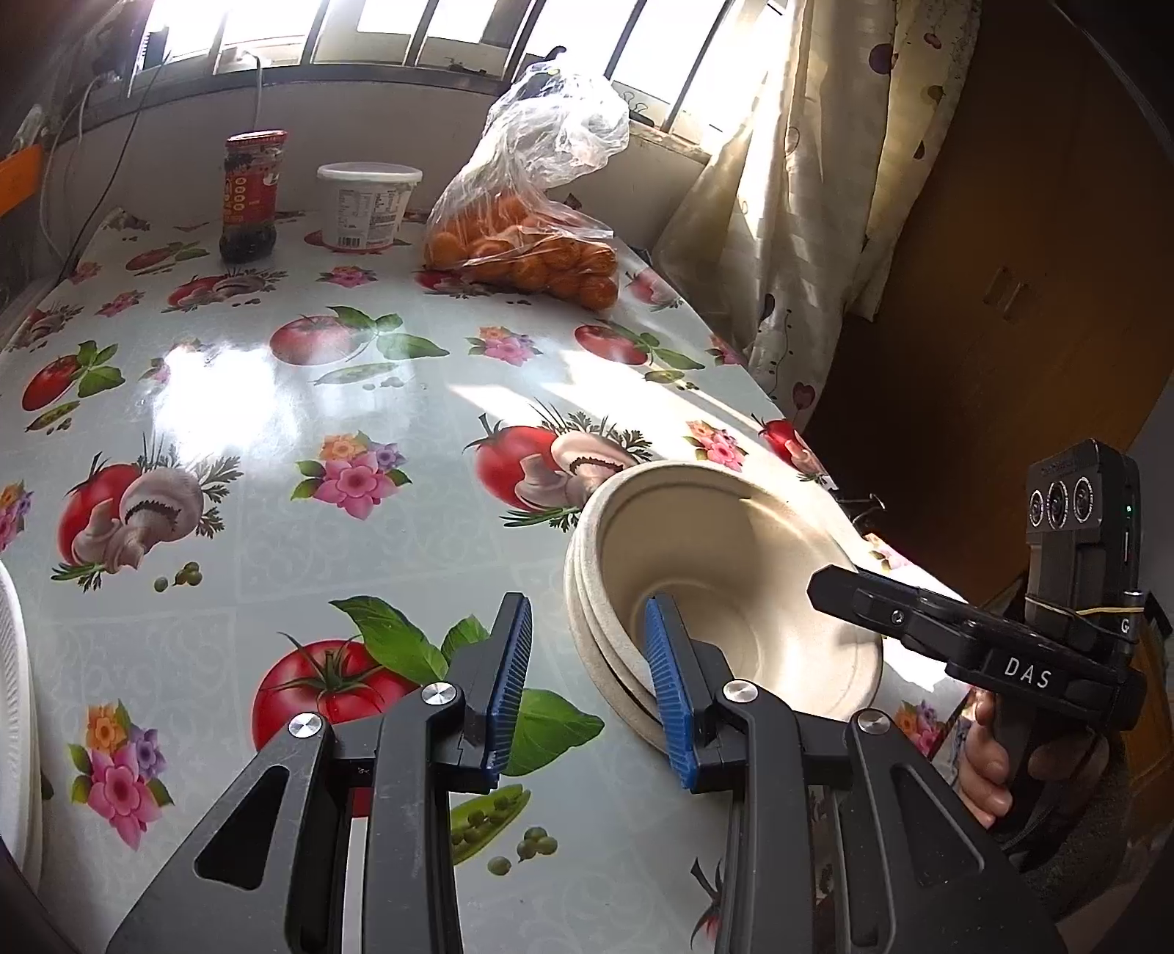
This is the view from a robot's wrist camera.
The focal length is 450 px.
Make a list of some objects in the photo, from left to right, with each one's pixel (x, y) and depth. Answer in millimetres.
1. white plastic tub: [365, 204], 345 mm
2. plastic bag of oranges: [495, 223], 377 mm
3. beige paper bowl: [737, 563], 196 mm

